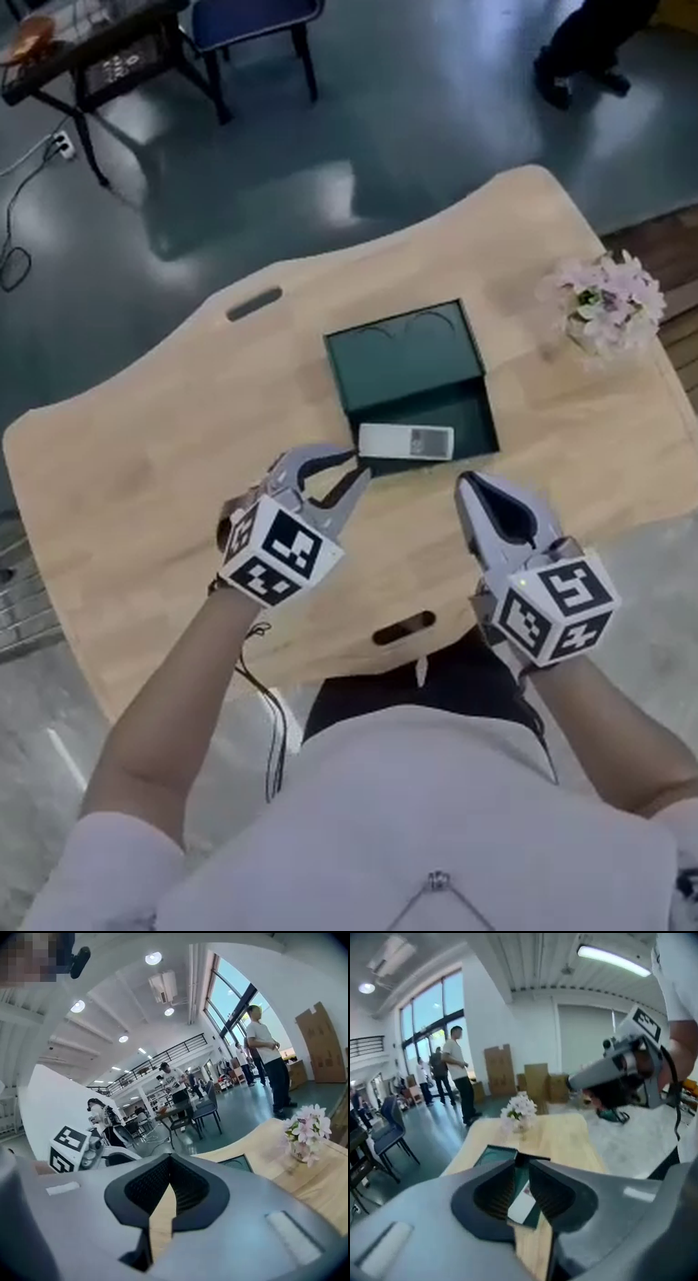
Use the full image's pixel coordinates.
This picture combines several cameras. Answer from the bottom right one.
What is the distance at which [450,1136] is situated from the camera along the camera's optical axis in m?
1.476

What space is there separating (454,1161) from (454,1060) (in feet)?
4.594

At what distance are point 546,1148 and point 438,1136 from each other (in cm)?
181.2

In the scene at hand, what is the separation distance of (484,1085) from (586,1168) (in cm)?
295.0

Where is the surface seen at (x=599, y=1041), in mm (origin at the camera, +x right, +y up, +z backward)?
(2047, 1767, -2352)

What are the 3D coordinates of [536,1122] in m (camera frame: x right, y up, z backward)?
(0.079, -0.102, -0.692)

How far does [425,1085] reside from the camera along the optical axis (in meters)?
2.784

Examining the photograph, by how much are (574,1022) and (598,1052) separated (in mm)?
1031

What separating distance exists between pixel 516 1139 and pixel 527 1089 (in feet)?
7.712

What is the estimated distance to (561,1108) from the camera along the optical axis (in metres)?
2.260

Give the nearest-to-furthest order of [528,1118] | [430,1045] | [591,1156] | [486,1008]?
1. [591,1156]
2. [528,1118]
3. [486,1008]
4. [430,1045]

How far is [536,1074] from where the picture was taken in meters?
2.692

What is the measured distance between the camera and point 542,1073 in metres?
2.674

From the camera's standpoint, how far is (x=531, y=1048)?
2.507 m

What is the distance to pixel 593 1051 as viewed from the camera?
248.1 cm

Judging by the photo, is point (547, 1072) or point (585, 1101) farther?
point (547, 1072)

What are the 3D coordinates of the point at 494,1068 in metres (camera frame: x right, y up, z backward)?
(-0.726, 0.945, -2.557)

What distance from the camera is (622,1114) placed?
1769 millimetres

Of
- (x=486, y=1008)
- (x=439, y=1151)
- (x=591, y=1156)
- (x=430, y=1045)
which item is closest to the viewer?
(x=591, y=1156)

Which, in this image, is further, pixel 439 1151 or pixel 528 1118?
pixel 439 1151

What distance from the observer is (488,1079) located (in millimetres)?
2670

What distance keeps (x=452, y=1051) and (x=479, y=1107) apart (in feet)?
4.516

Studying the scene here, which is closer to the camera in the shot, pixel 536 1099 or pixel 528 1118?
pixel 528 1118
